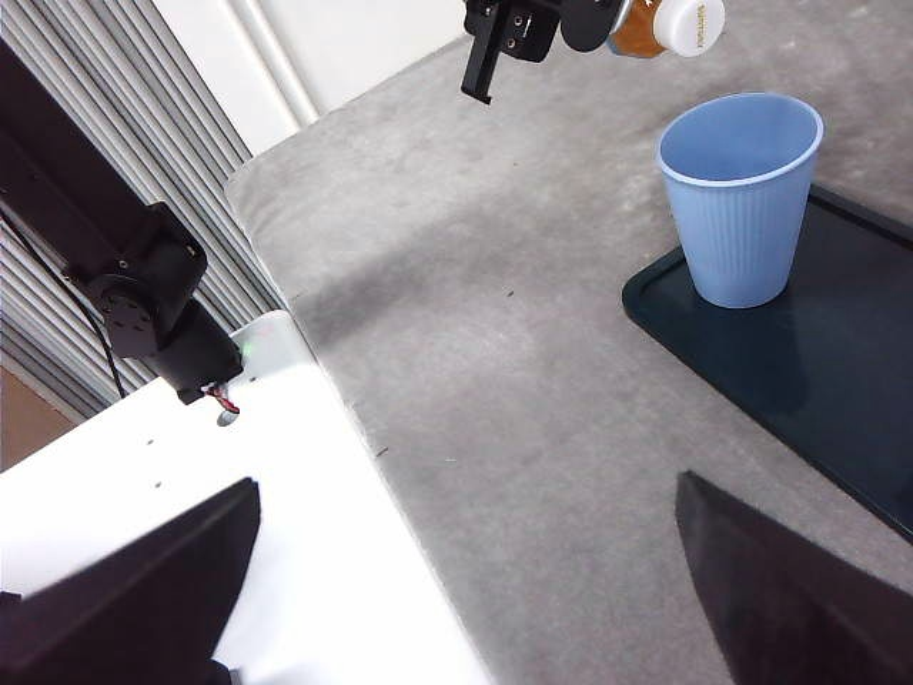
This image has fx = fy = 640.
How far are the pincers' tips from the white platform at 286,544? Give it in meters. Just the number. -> 0.326
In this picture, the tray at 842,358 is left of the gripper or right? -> right
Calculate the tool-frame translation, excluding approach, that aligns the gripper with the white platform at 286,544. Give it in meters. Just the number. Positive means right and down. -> [-0.116, 0.198]
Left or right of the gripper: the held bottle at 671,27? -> right
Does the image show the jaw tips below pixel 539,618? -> no
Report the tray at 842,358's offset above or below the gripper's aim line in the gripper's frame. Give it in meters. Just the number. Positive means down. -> 0.069
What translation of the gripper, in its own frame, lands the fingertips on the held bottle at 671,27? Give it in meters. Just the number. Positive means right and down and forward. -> [0.114, -0.104, 0.298]
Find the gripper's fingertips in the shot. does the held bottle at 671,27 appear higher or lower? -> higher
